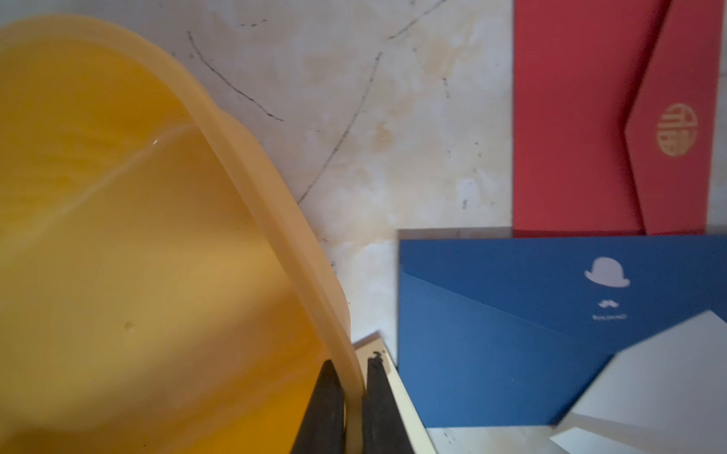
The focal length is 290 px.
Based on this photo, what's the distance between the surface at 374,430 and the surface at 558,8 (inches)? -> 7.6 inches
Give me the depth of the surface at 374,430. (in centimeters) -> 6.7 centimeters
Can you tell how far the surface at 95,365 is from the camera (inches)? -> 5.9 inches
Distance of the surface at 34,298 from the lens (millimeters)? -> 144 millimeters
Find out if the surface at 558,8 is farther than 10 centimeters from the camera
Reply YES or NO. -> YES
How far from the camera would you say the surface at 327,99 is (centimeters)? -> 14.9 centimeters
